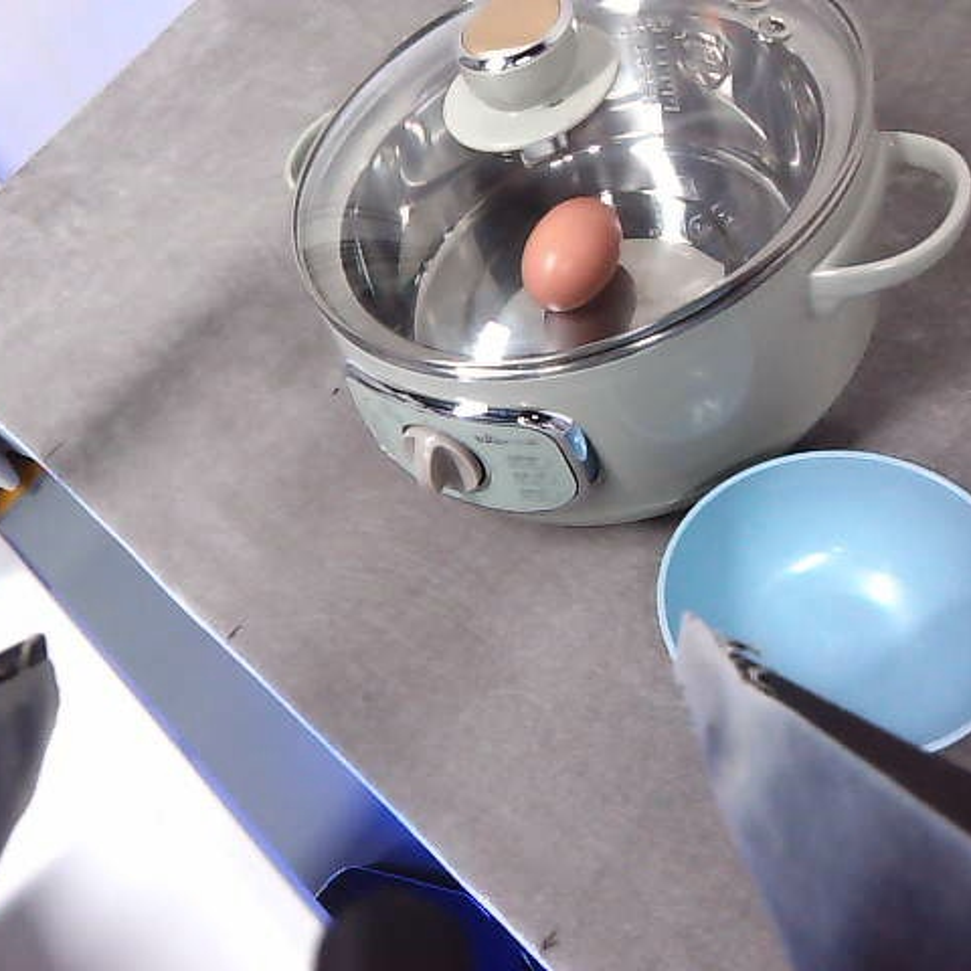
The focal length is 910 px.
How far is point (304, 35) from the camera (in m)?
0.78
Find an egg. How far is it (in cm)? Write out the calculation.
Position in the image: (571, 251)
Edges: (571, 197), (571, 312)
Size in the image = 312 - 197 = 115 px
Actual size: about 5.5 cm
Distance = focal length * actual size / size in the image = 910 * 5.5 / 115 = 43.5 cm
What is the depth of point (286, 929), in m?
0.40
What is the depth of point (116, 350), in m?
0.65
